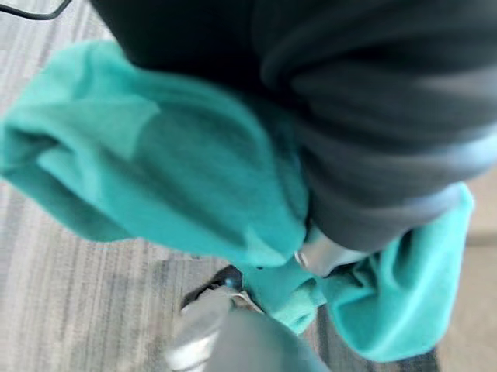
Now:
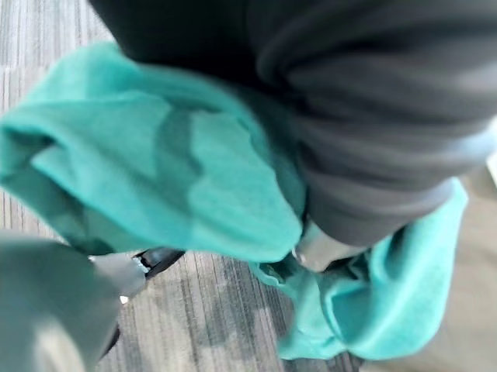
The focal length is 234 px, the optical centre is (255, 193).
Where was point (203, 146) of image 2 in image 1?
moved
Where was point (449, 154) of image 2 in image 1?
moved
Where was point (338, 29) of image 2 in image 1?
on the gripper
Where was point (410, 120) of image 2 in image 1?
on the gripper
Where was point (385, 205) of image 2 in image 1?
moved
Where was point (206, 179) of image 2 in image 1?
moved
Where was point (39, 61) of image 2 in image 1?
hidden
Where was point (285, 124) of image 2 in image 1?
moved
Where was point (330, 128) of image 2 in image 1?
moved
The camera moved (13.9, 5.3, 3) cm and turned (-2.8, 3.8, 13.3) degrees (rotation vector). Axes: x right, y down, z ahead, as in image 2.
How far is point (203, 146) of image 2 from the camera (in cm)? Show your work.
In image 1: it moved, so can't triangulate
Depth ≈ 7.5 cm
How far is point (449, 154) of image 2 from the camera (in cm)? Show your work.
In image 1: it moved, so can't triangulate
Depth ≈ 5.9 cm
